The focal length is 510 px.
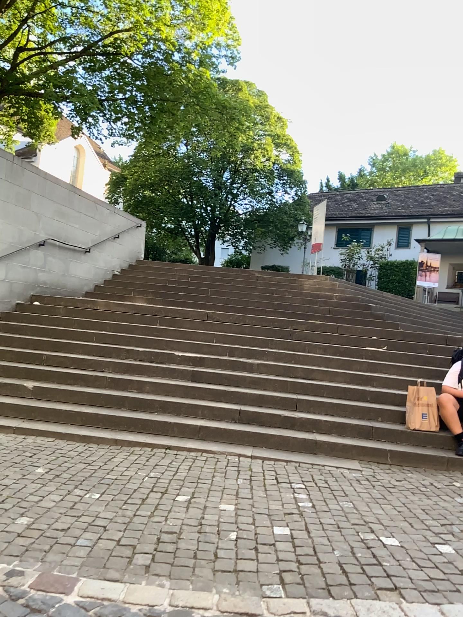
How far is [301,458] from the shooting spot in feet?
15.7

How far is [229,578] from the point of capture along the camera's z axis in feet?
8.52

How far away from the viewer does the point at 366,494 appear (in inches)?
155

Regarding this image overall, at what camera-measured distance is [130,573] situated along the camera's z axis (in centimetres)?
256

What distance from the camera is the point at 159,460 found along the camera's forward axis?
4445 mm

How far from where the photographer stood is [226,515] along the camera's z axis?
131 inches

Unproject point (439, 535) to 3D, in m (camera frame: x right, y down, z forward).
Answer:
(1.34, 1.50, 3.29)

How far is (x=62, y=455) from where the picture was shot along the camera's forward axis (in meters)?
4.34

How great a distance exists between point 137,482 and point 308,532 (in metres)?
1.36

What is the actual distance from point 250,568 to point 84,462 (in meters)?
2.00

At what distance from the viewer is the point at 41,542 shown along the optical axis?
111 inches

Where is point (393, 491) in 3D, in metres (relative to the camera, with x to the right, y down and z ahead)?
(1.29, 1.50, 4.05)

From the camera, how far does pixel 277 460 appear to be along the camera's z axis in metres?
4.68

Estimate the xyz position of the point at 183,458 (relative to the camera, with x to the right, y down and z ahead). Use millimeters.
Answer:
(-422, 1393, 4566)
